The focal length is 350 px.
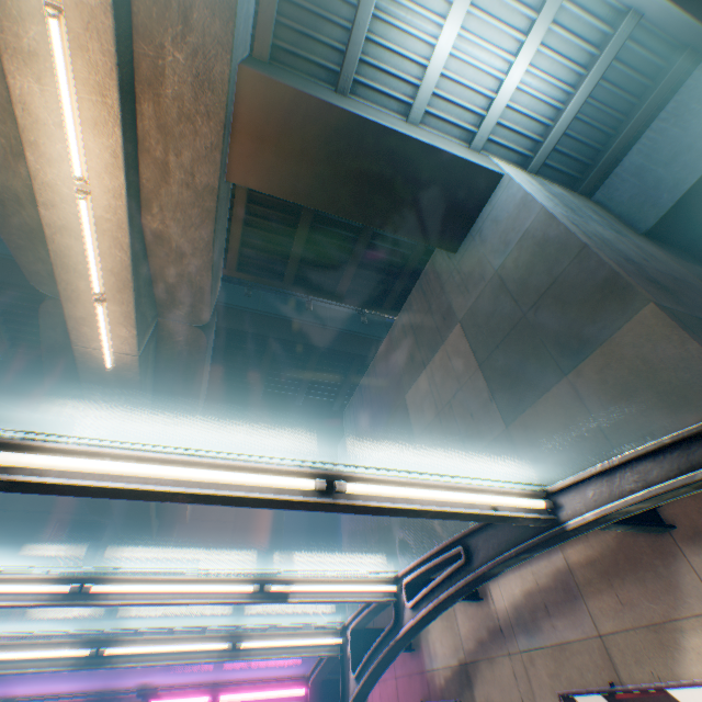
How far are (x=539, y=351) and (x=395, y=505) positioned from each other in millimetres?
4495

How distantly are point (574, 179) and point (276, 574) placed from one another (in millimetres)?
58252

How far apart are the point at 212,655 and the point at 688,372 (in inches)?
352

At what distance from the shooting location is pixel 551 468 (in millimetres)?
5422

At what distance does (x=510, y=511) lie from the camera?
3.33 m

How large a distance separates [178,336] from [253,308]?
138 inches

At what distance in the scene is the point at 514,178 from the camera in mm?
7844

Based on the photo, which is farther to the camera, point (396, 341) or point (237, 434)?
point (237, 434)

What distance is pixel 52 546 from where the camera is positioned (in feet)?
84.4

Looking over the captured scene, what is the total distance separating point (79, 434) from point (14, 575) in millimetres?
9647

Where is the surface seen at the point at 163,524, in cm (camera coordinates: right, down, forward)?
(-1031, 959, 1936)

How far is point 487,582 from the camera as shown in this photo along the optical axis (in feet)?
20.2

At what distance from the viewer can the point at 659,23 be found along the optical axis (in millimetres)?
7141

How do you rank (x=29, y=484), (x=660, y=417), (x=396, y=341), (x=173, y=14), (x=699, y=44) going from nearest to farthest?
(x=29, y=484) → (x=660, y=417) → (x=173, y=14) → (x=699, y=44) → (x=396, y=341)

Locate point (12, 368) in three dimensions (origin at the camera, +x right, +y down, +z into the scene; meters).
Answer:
(-11.92, 0.60, 12.36)

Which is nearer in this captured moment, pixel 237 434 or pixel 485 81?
pixel 485 81

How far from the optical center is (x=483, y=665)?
5.92 m

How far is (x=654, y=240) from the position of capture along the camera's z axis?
8523mm

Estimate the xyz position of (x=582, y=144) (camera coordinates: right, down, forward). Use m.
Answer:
(6.06, -5.40, 9.16)

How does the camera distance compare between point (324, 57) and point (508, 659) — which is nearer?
point (508, 659)

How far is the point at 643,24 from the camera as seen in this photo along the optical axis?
7.50 m

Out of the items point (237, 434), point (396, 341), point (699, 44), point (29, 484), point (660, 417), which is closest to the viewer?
point (29, 484)

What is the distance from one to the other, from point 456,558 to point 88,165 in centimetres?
862
